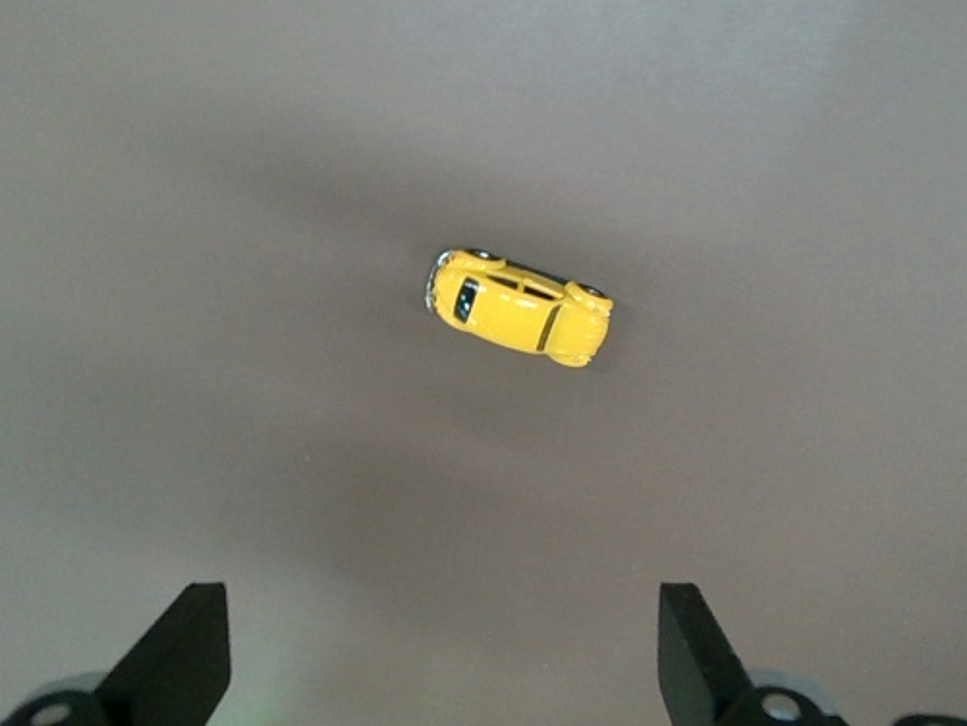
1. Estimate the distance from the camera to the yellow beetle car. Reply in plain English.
From the lens, the yellow beetle car is about 41.9cm away.
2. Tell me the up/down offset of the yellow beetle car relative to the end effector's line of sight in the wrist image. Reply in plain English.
In the end effector frame, the vertical misalignment between the approach axis and the yellow beetle car is 4.5cm up.
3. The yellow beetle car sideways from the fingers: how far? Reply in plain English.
I need to move sideways to line up with the yellow beetle car, and the move is 2.4cm right.
